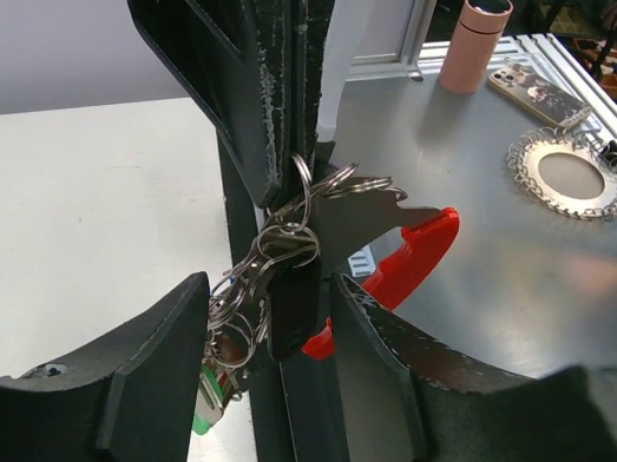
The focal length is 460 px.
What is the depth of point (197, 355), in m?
0.129
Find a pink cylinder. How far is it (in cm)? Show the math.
Position in the image: (486, 11)
Edges: (453, 34), (492, 50)
Size in the image = √((492 - 453)² + (50 - 34)²) = 42 px
Actual size ≈ 6.1 cm
Distance from the camera = focal length × actual size / size in the image = 460 × 6.1 / 42 = 66.8 cm
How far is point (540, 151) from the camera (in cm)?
64.8
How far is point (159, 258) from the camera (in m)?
0.544
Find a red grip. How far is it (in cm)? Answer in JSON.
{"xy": [400, 275], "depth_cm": 18.7}
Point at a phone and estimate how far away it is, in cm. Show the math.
Position in the image: (518, 80)
Edges: (499, 70), (579, 121)
Size in the image = √((579 - 499)² + (121 - 70)²) = 95 px
Actual size ≈ 14.6 cm
Distance from the camera = focal length × actual size / size in the image = 460 × 14.6 / 95 = 70.7 cm
